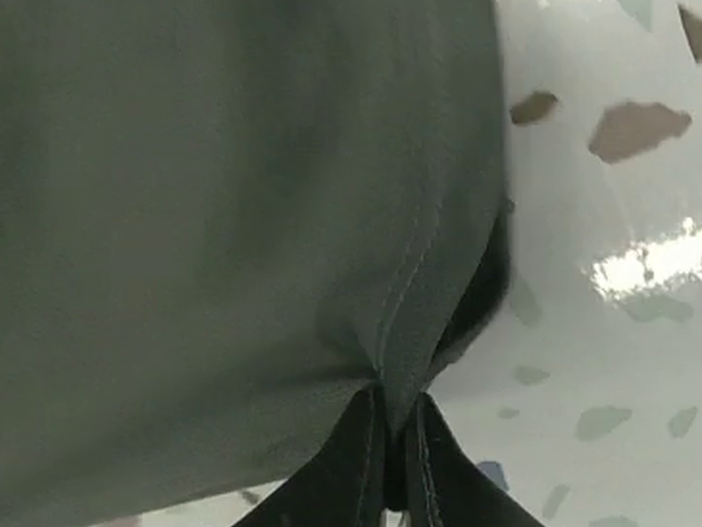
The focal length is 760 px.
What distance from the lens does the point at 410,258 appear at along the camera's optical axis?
171mm

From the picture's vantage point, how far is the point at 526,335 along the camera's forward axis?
176 mm

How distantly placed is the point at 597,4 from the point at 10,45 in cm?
12.8

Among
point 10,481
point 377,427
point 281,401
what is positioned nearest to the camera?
point 377,427

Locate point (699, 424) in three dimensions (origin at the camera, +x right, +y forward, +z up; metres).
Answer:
(0.083, 0.173, -0.038)

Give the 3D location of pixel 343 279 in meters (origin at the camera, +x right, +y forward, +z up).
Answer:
(-0.002, 0.175, -0.004)

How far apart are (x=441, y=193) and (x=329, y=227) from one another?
1.04 inches

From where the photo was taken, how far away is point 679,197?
162 mm

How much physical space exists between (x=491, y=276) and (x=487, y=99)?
0.130 feet

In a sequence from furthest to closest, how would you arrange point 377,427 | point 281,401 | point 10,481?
1. point 10,481
2. point 281,401
3. point 377,427

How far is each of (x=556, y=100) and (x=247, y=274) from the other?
0.262 ft

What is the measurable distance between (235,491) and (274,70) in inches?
4.29

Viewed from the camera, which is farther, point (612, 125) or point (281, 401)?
point (281, 401)

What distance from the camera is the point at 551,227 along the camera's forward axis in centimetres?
16.9

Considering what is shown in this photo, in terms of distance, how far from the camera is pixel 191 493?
20.3cm

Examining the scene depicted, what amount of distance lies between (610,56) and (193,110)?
0.091 m

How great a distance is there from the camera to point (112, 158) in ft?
0.589

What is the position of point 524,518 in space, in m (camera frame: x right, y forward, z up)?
(0.020, 0.083, -0.029)

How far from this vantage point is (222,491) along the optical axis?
0.202 m

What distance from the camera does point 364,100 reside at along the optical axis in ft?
0.544

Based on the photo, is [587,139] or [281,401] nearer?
[587,139]

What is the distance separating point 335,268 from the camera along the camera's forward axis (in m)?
0.175

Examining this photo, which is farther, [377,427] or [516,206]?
[516,206]
